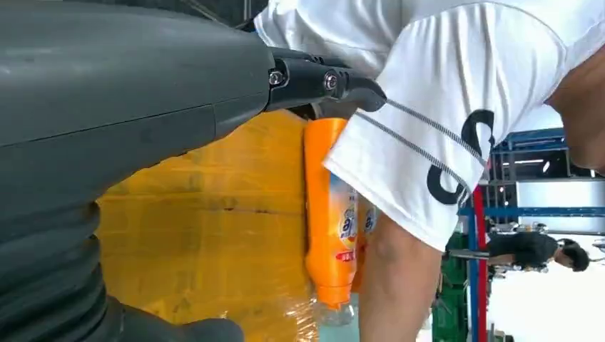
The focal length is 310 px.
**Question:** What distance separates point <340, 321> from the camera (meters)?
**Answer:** Approximately 0.458 meters.

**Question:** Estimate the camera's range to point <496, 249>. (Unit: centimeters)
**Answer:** About 295.8 centimeters from the camera.

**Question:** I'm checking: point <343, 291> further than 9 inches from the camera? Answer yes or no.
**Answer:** yes

